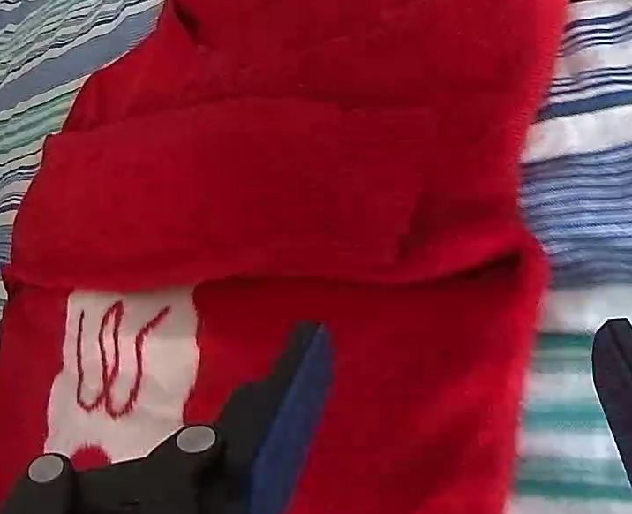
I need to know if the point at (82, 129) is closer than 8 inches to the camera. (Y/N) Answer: N
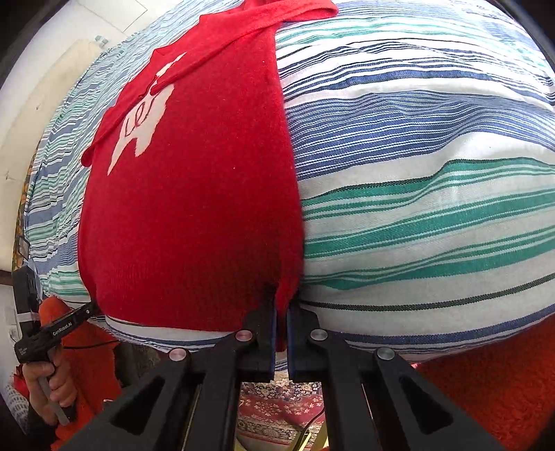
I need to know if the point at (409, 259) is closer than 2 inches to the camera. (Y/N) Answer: N
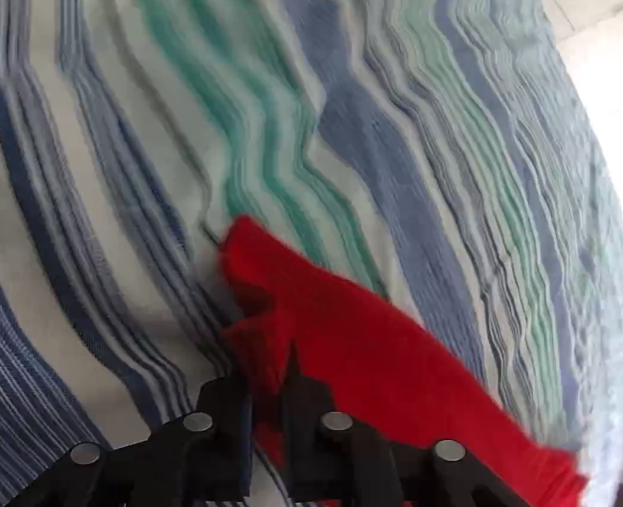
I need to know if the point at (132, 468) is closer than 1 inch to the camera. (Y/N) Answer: N
